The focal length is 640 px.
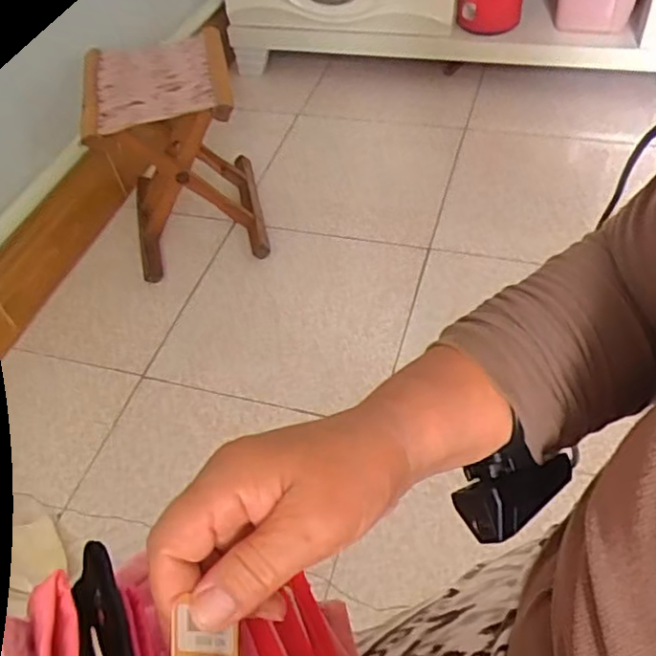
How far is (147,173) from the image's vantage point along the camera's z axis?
1.34 m

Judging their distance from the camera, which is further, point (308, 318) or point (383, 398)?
point (308, 318)

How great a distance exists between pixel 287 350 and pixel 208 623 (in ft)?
2.73

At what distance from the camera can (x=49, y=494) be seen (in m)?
0.93

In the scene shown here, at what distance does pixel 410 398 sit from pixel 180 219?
1096 millimetres

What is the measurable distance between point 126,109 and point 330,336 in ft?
1.63

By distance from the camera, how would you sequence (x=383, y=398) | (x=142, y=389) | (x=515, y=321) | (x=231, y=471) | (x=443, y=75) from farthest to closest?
(x=443, y=75)
(x=142, y=389)
(x=515, y=321)
(x=383, y=398)
(x=231, y=471)

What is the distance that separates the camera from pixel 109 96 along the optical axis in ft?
3.51

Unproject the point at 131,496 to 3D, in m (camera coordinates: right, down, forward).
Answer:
(-0.279, 0.240, 0.903)

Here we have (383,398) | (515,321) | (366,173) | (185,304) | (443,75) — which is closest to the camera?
(383,398)

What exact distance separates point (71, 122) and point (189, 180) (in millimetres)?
295

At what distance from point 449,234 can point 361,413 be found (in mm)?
978

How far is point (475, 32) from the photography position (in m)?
1.49

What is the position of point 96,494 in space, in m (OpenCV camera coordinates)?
(-0.335, 0.241, 0.920)

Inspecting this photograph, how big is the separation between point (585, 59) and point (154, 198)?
1.00 m

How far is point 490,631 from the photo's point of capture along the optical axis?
1.243 ft

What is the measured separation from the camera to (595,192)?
1315 mm

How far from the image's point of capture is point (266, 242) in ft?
4.01

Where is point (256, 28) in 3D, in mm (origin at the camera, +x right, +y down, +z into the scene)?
(-178, -749, 1590)

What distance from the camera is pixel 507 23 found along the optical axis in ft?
4.89

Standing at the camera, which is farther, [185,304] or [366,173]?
[366,173]

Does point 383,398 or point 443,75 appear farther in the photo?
point 443,75

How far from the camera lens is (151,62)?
3.605 ft
